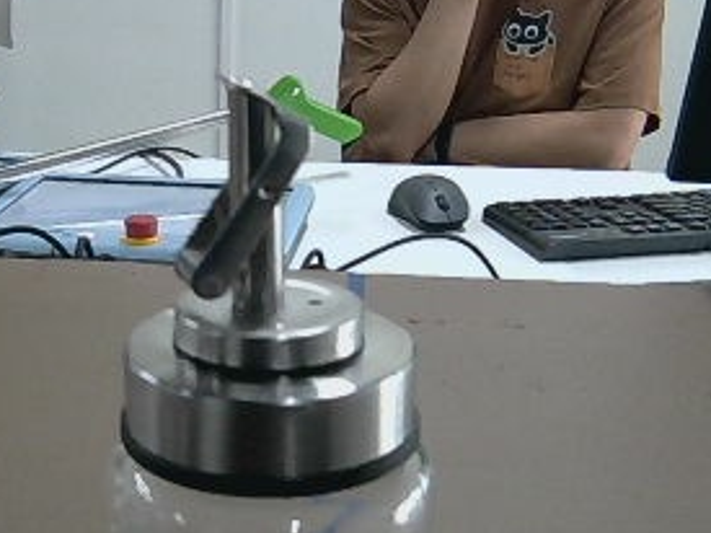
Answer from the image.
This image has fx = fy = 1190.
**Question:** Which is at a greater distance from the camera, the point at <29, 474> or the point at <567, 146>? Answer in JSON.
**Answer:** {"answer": "point at <567, 146>"}

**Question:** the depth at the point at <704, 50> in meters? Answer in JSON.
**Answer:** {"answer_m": 0.810}

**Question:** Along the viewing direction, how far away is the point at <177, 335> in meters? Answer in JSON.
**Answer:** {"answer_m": 0.199}

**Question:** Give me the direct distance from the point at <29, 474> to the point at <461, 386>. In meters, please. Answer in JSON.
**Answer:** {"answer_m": 0.217}

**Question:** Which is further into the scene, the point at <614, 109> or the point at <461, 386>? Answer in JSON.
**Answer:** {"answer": "point at <614, 109>"}

